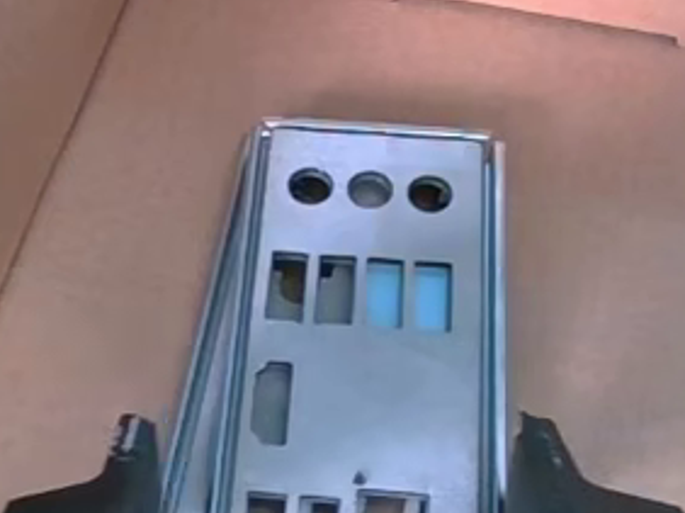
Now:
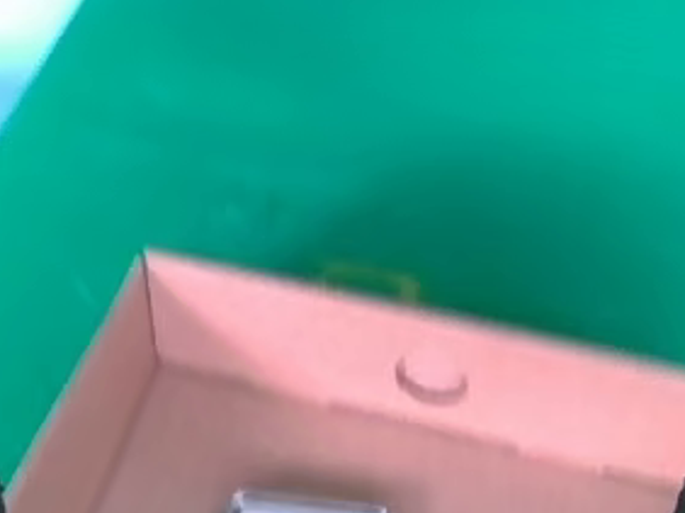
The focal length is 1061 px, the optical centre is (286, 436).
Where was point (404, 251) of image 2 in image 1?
out of view
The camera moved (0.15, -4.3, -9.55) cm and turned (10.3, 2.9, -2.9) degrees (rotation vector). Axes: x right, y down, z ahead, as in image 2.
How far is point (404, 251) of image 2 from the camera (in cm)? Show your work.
Same point in image 1: out of view, so can't triangulate
Depth by eye ~ 37.6 cm
